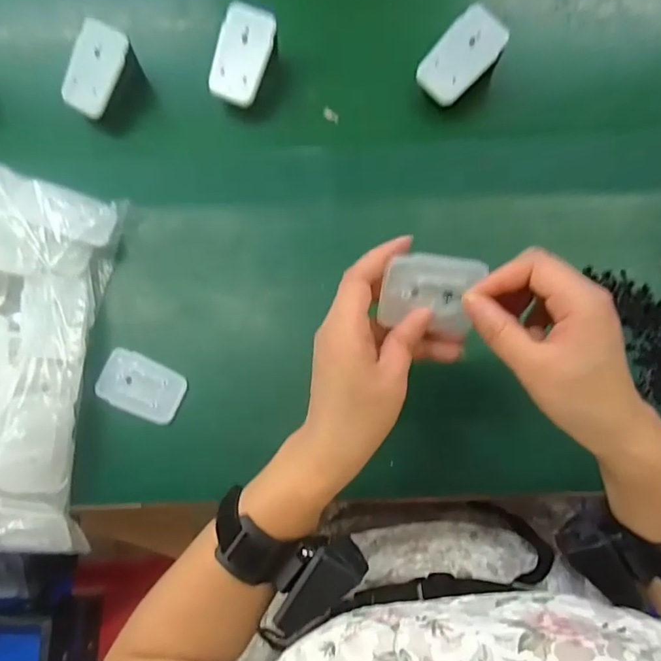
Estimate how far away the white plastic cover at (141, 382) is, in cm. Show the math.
Edges: (102, 369), (180, 405)
Real size ≈ 7.1 cm
Size in pixels = √((180 − 102)² + (405 − 369)²) = 86 px
Focal length ≈ 510 px
Depth = focal length × real size / size in pixels = 510 × 7.1 / 86 = 42.1 cm
